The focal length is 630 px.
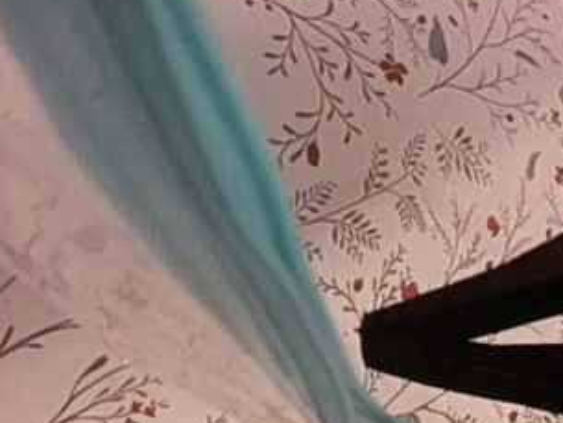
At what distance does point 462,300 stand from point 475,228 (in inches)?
8.52

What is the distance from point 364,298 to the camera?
10.79 inches

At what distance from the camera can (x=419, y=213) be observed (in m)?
0.31

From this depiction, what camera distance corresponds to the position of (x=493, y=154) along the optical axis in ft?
1.17

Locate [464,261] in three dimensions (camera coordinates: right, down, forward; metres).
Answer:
(0.095, 0.027, 0.318)

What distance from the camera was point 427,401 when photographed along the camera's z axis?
282 millimetres

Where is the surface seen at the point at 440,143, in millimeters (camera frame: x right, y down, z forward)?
(85, -36, 329)

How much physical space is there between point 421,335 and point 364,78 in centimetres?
19.7

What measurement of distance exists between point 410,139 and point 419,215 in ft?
0.13

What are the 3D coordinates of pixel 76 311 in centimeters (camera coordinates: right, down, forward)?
(-6.9, 3.4, 20.5)

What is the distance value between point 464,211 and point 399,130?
5.8 cm

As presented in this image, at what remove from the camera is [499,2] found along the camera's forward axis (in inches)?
15.91

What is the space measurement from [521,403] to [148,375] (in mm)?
126

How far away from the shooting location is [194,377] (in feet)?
0.73

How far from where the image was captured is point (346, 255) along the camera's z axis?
27.3 cm

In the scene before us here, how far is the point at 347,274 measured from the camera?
0.27 metres

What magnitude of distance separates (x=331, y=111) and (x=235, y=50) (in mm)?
54

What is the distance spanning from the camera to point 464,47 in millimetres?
364
